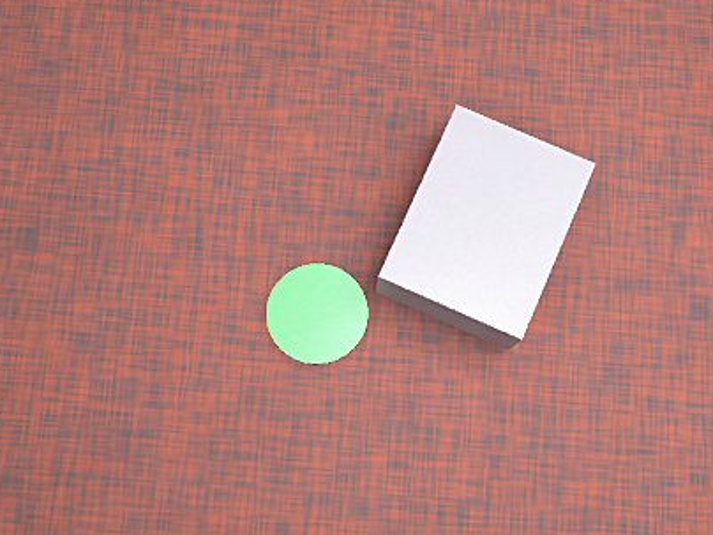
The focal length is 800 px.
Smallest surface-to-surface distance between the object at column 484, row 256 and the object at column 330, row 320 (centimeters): 1.1
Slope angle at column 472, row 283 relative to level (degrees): 0
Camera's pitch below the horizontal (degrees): 76
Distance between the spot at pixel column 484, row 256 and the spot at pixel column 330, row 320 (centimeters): 14.9
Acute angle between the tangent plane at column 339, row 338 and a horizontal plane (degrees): 0
